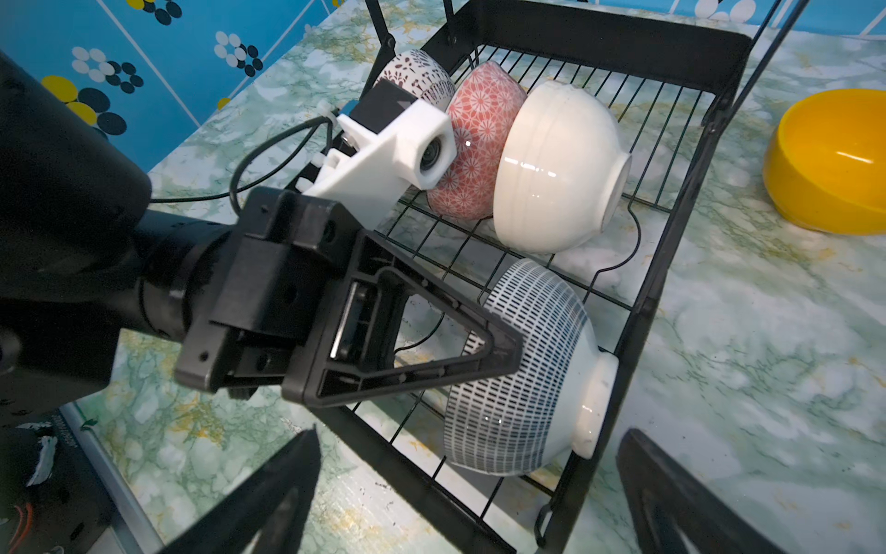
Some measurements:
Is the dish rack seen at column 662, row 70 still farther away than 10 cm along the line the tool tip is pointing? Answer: Yep
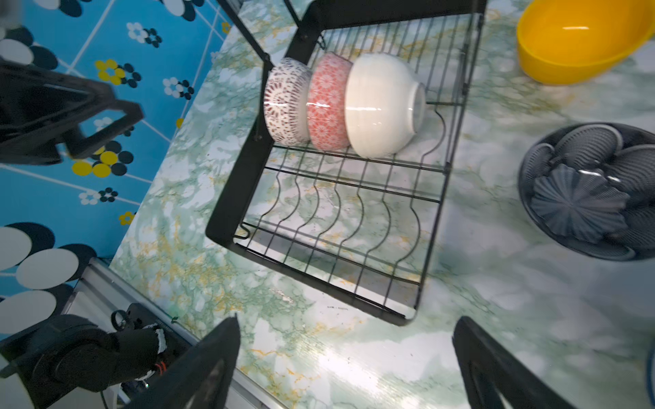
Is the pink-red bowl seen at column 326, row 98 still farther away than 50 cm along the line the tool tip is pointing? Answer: Nope
